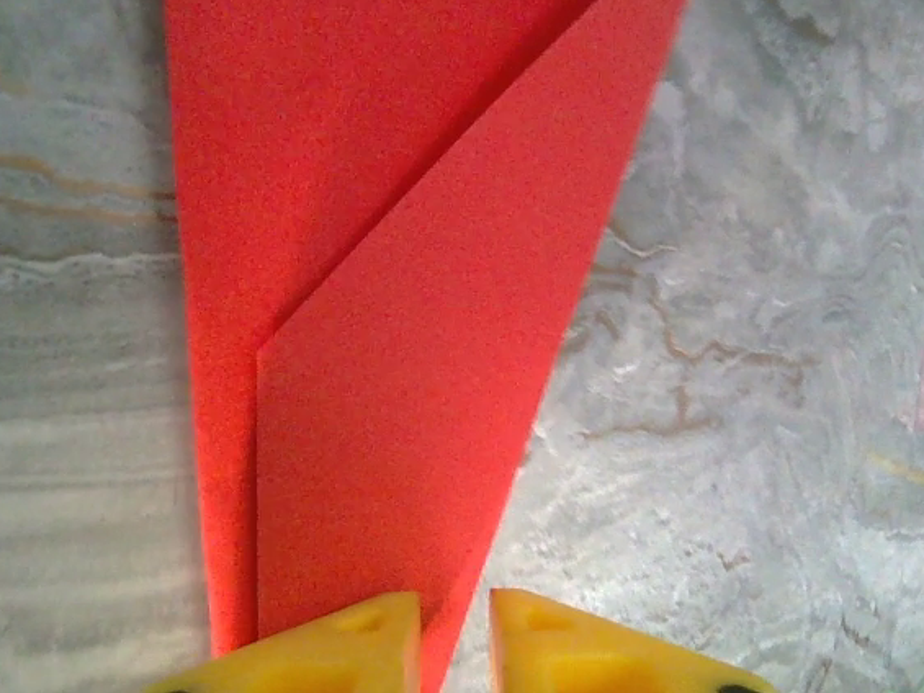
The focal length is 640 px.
Looking down the gripper's axis, the fingertips are behind the red paper near x=319, y=103 by 12 millimetres.
Relative to the end effector, the red paper near x=319, y=103 falls on the left.
To bring the jaws onto the red paper near x=319, y=103 vertically in the wrist view, the gripper should travel 69 millimetres up.
